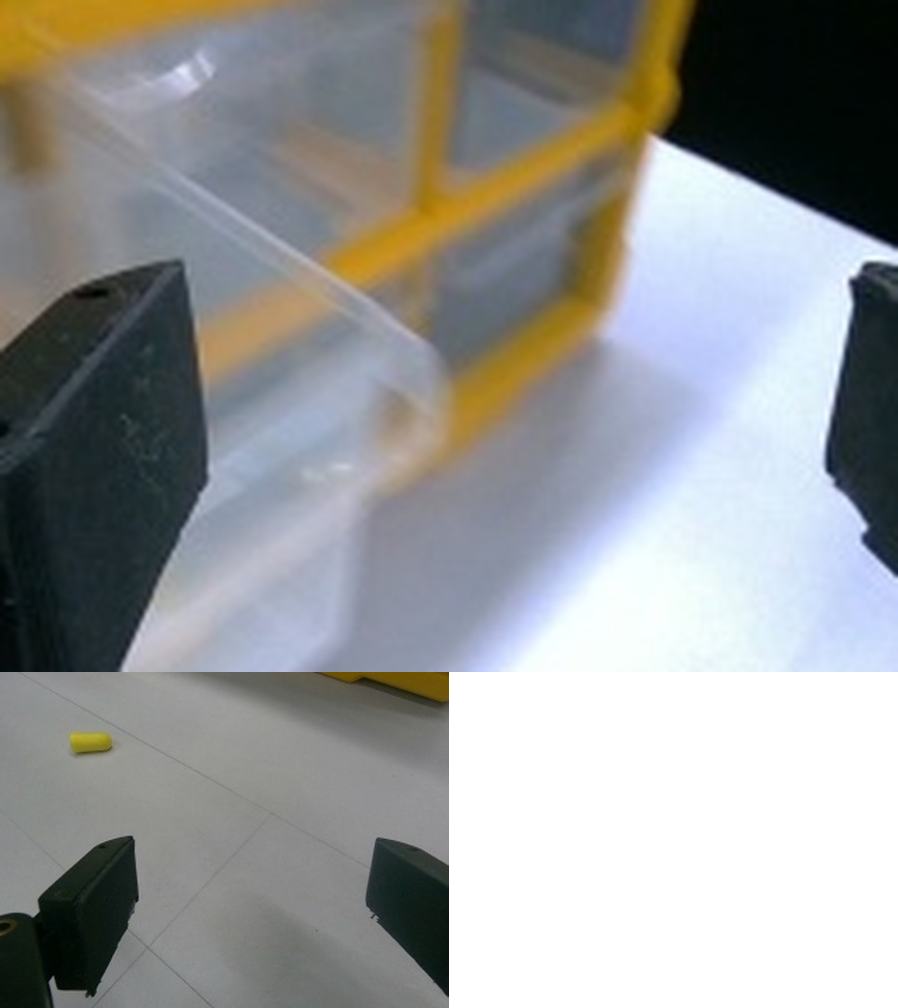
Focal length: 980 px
Find which of the spot at (719, 133) and the spot at (106, 187) lies farther from the camera. -> The spot at (719, 133).
How much further from the lens than the spot at (300, 155) is the spot at (872, 174)? -> 80.5 cm.
Estimate depth: the spot at (417, 25). -> 24.9 cm.
How far from the camera would you say the spot at (485, 160) is? -> 32.4 cm.
Can you measure the spot at (485, 160) to the spot at (417, 25)? -> 8.0 cm.
Would the spot at (201, 38) be more than 8.2 cm from the camera in this shot? Reply YES or NO. -> YES.
The spot at (719, 133) to the spot at (106, 187), how far? -> 106.6 cm.
